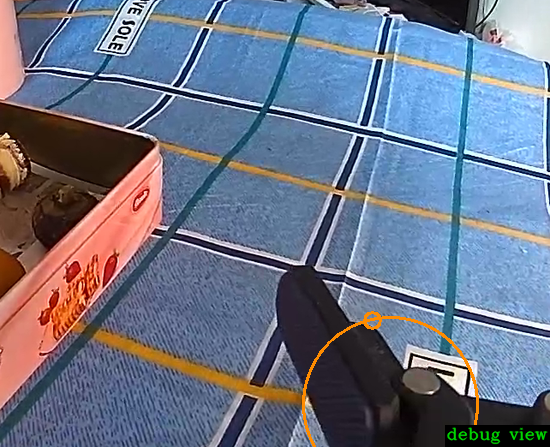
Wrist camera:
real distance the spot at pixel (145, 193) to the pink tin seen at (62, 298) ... 7.5 centimetres
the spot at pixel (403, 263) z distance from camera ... 28.6 centimetres
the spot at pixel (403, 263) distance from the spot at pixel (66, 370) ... 18.0 centimetres
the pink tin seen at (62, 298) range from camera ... 20.6 centimetres
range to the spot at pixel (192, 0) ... 46.2 centimetres
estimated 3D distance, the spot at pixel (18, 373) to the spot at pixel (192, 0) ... 38.8 centimetres
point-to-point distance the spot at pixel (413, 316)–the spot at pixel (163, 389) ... 12.5 centimetres
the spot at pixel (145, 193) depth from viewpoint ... 26.0 centimetres
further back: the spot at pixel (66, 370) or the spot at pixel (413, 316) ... the spot at pixel (413, 316)
